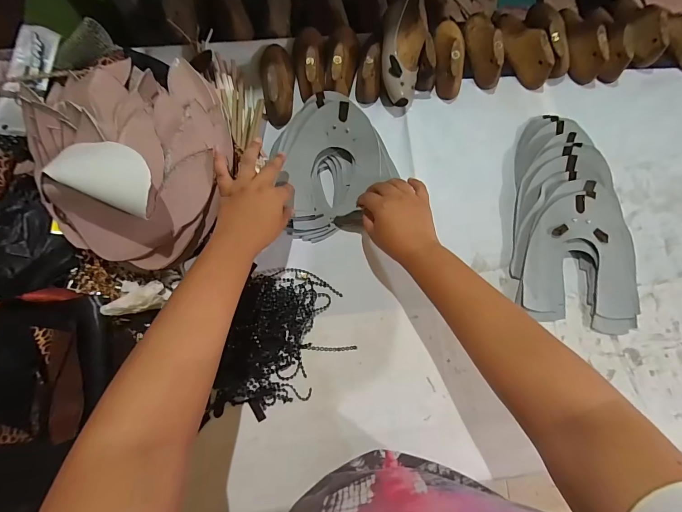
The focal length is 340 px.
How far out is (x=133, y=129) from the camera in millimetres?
382

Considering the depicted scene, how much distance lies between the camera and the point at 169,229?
0.408 meters

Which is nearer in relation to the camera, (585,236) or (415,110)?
(585,236)

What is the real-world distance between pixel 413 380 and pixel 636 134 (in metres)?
0.520

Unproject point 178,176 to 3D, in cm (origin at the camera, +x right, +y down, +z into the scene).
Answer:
(-18.6, -9.2, 39.6)

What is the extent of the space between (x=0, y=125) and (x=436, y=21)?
672mm

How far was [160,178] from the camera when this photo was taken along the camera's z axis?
1.285 ft

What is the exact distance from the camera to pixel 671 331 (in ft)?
1.526

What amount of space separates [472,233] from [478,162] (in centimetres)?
11.9

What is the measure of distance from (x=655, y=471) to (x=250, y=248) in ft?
1.178

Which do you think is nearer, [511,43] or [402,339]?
[402,339]

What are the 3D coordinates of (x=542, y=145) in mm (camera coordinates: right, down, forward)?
(299, -164, 507)

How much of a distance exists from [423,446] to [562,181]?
1.338 ft

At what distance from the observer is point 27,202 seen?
0.422m

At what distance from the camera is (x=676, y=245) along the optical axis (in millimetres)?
495

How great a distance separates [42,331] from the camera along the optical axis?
16.82 inches

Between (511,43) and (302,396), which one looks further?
(511,43)

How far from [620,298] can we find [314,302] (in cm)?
41.5

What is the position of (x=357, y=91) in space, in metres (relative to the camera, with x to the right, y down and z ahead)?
(0.026, -0.260, 0.545)

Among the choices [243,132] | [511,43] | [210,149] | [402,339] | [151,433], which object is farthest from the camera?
[511,43]

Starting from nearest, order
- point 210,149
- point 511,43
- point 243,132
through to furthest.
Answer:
point 210,149 → point 243,132 → point 511,43

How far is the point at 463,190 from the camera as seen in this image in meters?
0.526

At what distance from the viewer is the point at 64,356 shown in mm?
420
